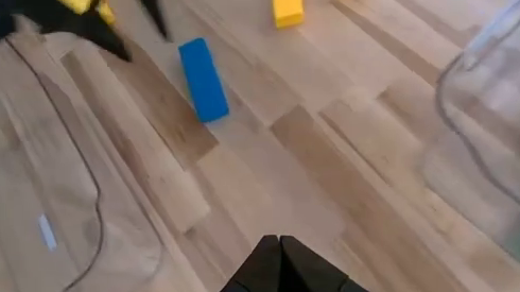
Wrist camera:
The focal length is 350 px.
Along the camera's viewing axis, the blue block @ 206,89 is 13.3 inches out.
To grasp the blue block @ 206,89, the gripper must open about 1.3 inches.
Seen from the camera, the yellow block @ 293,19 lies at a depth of 13.7 inches.
